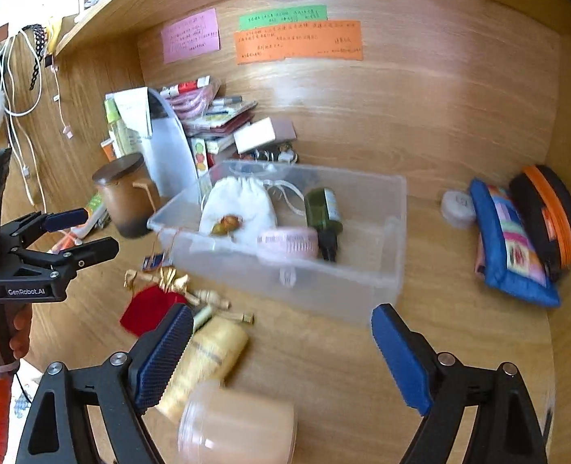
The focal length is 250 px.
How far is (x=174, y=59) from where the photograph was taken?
15.05 inches

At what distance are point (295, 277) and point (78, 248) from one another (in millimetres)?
178

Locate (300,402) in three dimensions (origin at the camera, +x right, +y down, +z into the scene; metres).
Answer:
(0.012, 0.136, 0.167)

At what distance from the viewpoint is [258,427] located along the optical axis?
11.1 centimetres

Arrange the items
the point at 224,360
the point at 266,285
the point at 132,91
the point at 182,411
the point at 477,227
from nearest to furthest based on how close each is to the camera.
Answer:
the point at 182,411 → the point at 224,360 → the point at 266,285 → the point at 132,91 → the point at 477,227

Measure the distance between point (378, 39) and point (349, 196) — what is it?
0.767 ft

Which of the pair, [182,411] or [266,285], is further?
[266,285]

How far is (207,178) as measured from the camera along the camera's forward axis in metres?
0.33

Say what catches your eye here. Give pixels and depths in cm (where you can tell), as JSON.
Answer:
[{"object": "white drawstring bag", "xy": [240, 207], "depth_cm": 32.0}, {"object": "pale jar", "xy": [240, 430], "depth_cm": 10.7}, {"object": "green bottle", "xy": [324, 211], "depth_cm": 27.9}, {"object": "clear bin", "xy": [366, 292]}]

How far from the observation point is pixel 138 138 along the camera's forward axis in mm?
386

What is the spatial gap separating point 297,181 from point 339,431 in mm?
285

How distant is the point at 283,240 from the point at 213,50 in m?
0.38

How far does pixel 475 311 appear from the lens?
20.5 centimetres

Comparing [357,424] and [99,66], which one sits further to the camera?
[99,66]

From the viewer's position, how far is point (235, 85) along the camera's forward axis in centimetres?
38.5

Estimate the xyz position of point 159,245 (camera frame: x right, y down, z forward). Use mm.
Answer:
(-183, 19, 332)

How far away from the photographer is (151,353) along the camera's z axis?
0.222ft

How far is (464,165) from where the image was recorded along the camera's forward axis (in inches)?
11.97
